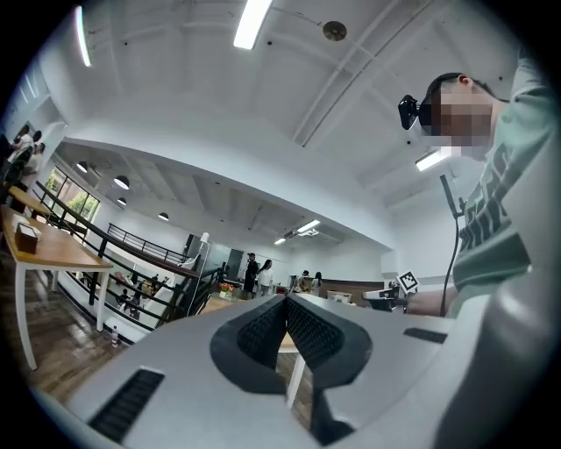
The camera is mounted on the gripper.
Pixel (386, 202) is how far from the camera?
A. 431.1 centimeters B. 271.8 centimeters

B. 271.8 centimeters

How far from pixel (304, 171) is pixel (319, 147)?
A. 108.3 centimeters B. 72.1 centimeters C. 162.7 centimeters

B. 72.1 centimeters

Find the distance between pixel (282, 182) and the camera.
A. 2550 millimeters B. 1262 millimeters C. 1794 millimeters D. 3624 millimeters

C. 1794 millimeters

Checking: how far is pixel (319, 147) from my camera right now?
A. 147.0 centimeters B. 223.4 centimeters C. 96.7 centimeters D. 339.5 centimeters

B. 223.4 centimeters

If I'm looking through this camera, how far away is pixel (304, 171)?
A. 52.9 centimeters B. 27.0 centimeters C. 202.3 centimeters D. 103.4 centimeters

C. 202.3 centimeters

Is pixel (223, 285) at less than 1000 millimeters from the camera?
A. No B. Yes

A. No

